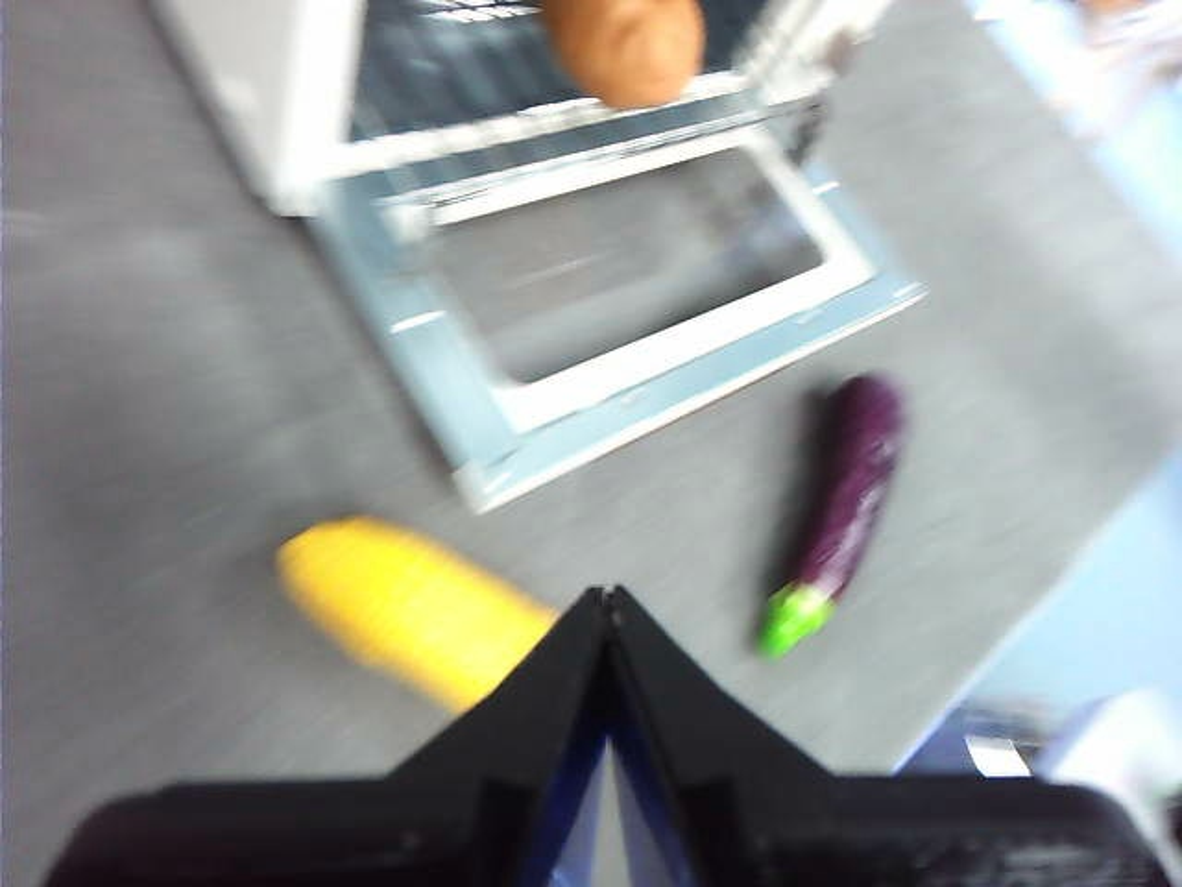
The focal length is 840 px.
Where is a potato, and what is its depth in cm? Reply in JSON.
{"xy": [625, 43], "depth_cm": 35.4}
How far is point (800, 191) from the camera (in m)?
0.490
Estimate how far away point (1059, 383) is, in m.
0.572
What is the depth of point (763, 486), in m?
0.437
